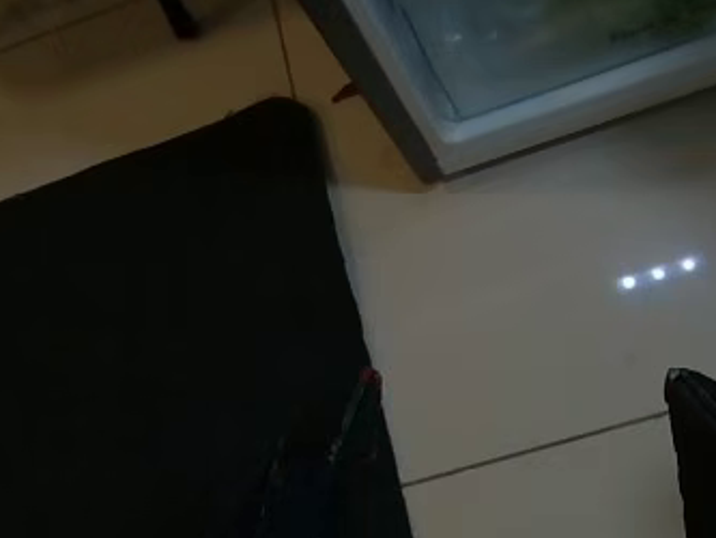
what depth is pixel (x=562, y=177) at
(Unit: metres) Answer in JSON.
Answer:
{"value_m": 0.590}
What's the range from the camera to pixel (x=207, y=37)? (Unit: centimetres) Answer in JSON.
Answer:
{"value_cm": 72.6}
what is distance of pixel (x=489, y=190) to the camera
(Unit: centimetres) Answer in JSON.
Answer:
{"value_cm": 60.5}
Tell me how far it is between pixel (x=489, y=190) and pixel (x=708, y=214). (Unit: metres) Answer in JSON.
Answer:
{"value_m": 0.150}
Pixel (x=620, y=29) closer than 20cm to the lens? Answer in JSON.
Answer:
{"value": false}
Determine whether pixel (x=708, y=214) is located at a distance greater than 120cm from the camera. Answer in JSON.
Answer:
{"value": false}
